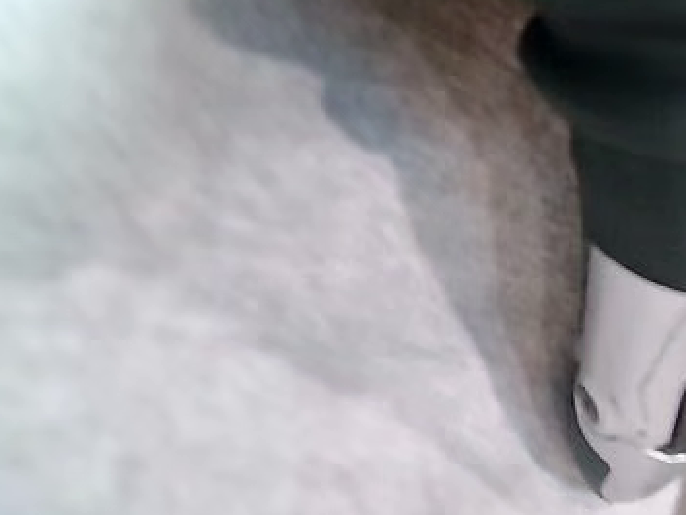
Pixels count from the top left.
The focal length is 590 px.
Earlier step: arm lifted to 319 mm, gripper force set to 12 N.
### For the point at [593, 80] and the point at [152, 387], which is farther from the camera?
The more distant is the point at [152, 387].

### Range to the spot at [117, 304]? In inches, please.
Somewhere near 4.1 inches.

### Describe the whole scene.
A blurry, pale whitish surface fills most of the view, with a darker grey-brown shadowed area toward the upper right. Along the right edge is what looks like part of the gripper, dark at the top with a light, shiny tip below.

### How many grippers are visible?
One gripper is visible, at the right edge.

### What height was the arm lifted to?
The arm was lifted to 319 mm.

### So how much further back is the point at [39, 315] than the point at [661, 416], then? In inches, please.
By about 0.9 inches.

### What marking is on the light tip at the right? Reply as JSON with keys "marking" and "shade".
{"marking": "small round spot", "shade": "dark"}

